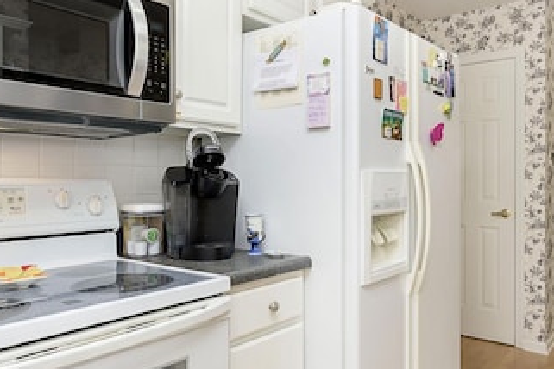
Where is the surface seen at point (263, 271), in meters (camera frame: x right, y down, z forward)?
(-0.04, 0.26, 1.53)

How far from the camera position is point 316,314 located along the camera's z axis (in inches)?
67.2

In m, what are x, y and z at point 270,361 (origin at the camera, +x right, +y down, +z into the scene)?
(-0.02, 0.55, 1.60)

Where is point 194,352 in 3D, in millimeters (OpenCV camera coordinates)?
(-208, 428, 1319)

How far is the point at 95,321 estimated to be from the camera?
1094 mm

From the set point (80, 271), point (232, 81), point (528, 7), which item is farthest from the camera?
point (528, 7)

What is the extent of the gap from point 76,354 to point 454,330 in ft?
5.75

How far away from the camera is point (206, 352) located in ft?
4.43

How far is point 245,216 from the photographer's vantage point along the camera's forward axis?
1.90 meters

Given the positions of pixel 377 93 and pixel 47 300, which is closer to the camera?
pixel 47 300

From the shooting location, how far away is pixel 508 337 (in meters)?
3.47

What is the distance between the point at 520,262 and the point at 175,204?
8.76 feet

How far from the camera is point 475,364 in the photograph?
3.14 meters

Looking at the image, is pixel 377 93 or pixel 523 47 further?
pixel 523 47

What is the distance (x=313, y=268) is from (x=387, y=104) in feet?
2.05

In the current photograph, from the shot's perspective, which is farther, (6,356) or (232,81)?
(232,81)

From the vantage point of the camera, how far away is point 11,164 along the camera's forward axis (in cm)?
158

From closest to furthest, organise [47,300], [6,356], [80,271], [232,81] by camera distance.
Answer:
[6,356], [47,300], [80,271], [232,81]

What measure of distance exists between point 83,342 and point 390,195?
1.08 metres

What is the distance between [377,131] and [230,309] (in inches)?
29.7

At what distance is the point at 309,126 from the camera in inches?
66.4

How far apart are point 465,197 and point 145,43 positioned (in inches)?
114

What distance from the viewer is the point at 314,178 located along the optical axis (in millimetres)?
1687
